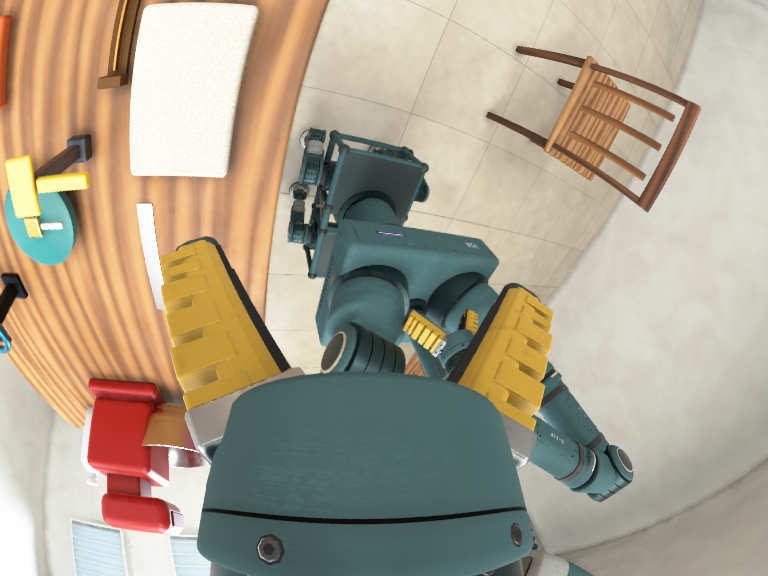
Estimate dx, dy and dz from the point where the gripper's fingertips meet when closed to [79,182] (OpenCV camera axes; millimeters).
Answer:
(-287, -103, 46)

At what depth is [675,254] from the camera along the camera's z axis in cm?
161.8

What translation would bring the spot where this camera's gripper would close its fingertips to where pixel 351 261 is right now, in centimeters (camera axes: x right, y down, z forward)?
(-5.0, -4.8, 41.0)

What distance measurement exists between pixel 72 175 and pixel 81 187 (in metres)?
0.017

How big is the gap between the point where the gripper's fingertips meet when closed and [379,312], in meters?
0.384

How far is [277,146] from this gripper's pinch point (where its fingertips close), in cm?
31.7

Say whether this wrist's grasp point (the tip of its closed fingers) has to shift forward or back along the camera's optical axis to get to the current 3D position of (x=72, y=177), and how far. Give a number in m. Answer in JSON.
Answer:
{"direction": "forward", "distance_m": 0.038}

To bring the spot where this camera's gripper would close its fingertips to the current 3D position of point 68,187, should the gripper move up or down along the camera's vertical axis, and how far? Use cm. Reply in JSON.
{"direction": "up", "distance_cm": 10.0}

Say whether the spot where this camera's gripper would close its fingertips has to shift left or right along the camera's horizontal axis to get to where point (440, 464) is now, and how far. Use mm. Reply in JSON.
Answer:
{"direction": "right", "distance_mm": 16}

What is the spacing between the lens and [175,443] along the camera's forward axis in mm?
499

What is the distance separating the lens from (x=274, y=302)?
1732 mm

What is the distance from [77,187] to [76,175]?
0.041 ft

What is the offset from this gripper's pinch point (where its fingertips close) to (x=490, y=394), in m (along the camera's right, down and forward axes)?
(0.035, 0.026, -0.051)

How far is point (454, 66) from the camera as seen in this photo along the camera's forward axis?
1059mm

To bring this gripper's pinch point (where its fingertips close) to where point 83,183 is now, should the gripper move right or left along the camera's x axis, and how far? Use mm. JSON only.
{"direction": "left", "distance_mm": 282}

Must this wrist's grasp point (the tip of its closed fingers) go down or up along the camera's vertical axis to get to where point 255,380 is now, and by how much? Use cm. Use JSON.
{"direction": "down", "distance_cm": 1.9}

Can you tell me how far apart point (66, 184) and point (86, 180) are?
2.7 centimetres

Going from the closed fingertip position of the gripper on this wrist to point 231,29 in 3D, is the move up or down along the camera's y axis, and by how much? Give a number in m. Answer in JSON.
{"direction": "up", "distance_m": 0.276}

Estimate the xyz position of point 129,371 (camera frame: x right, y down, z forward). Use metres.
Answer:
(-0.626, 0.205, 0.518)

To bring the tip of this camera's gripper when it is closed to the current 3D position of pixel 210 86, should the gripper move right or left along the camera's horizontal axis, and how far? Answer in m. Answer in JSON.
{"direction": "left", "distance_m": 0.185}
